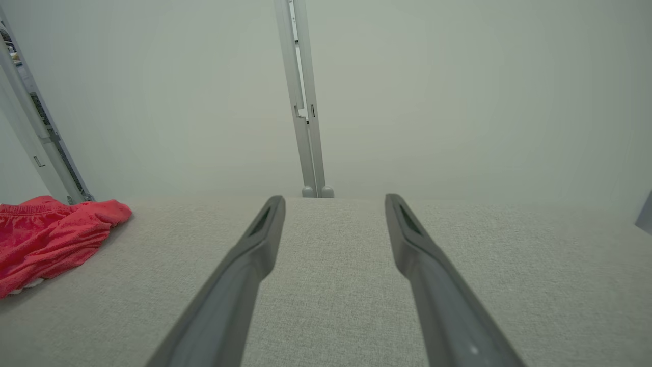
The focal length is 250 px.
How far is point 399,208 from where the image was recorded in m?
0.099

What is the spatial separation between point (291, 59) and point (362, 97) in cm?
22.6

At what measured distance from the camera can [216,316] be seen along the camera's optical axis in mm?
61

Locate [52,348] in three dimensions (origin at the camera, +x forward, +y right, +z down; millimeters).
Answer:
(243, -290, 175)

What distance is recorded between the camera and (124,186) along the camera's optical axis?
3.386 ft

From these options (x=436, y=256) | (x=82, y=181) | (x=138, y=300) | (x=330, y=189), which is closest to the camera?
(x=436, y=256)

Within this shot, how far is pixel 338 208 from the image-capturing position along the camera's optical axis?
449 mm

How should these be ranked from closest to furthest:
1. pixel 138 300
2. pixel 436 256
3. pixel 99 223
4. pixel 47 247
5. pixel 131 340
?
1. pixel 436 256
2. pixel 131 340
3. pixel 138 300
4. pixel 47 247
5. pixel 99 223

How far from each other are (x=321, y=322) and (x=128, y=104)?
3.322 ft

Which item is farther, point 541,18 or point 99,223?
point 541,18

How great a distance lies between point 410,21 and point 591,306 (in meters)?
0.628

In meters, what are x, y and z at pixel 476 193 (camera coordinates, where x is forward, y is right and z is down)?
(0.737, 0.441, 0.034)

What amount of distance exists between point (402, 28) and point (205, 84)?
0.591 metres

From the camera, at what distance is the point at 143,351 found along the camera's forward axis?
0.232 metres

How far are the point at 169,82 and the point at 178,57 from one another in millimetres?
86

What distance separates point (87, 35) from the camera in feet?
2.555

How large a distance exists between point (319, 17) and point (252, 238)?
0.702 m

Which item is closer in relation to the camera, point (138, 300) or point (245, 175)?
point (138, 300)

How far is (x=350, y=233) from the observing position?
1.200 feet

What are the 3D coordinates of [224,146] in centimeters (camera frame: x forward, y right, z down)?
(85.0, -34.6, -12.4)

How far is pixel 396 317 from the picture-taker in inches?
9.38

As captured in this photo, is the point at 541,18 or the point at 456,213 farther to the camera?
the point at 541,18

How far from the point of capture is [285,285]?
0.286m
